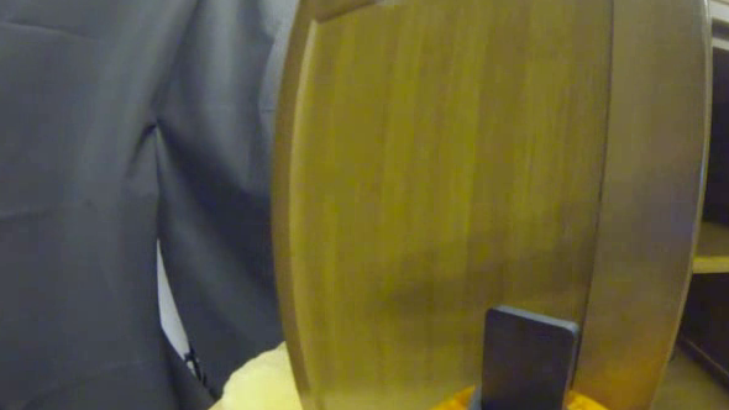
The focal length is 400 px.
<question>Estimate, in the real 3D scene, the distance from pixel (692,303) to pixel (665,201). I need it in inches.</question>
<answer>Roughly 24.7 inches in a straight line.</answer>
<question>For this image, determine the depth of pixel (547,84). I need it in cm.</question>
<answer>It's roughly 12.6 centimeters from the lens.</answer>
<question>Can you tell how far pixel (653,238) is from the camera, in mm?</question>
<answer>99 millimeters, roughly.</answer>
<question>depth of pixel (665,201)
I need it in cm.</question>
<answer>I'd say 9.5 centimeters.</answer>
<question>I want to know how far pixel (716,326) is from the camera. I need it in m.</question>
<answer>Estimated at 0.397 meters.</answer>
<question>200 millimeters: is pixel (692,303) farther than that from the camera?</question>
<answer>Yes.</answer>
